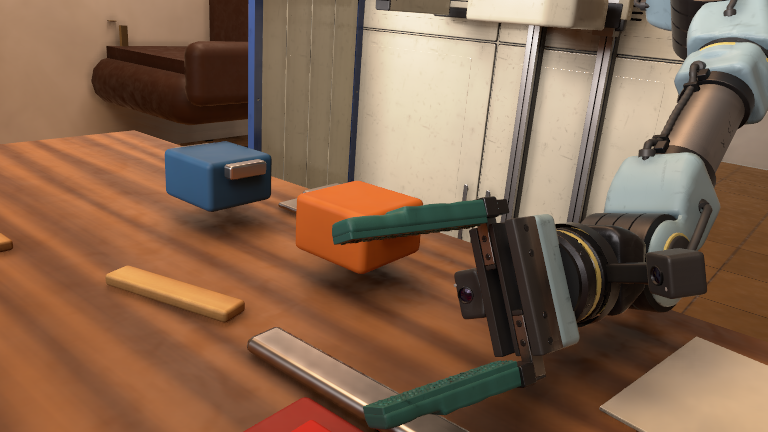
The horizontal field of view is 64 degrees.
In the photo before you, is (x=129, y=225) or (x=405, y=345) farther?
(x=129, y=225)

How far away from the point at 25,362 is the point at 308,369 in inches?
7.02

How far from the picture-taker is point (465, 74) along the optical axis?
4.260 feet

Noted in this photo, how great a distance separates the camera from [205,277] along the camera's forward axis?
520mm

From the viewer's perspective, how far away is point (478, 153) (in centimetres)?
131.9

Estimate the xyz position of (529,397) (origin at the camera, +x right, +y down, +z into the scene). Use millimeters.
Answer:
(93, 115, 390)

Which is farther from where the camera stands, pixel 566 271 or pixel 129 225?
pixel 129 225

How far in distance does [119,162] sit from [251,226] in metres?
0.309

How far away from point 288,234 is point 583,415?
352mm

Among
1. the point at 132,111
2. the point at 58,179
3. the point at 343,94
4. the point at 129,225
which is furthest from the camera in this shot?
the point at 132,111

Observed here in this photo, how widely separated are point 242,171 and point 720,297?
240.2 cm

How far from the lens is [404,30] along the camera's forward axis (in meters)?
1.376

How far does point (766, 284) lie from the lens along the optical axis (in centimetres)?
261.8

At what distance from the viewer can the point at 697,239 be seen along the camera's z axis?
432 millimetres

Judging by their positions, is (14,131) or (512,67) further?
(14,131)

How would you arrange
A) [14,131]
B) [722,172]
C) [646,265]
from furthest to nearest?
1. [722,172]
2. [14,131]
3. [646,265]

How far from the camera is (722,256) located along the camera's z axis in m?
2.907

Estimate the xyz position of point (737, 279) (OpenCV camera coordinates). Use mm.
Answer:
(1525, 274, 2647)

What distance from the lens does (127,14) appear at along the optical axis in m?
3.661

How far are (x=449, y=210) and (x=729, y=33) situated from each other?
38.1cm

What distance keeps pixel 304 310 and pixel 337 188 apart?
0.380 feet

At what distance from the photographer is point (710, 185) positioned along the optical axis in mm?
472

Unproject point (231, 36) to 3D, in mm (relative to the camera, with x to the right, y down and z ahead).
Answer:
(-990, -1166, 3984)
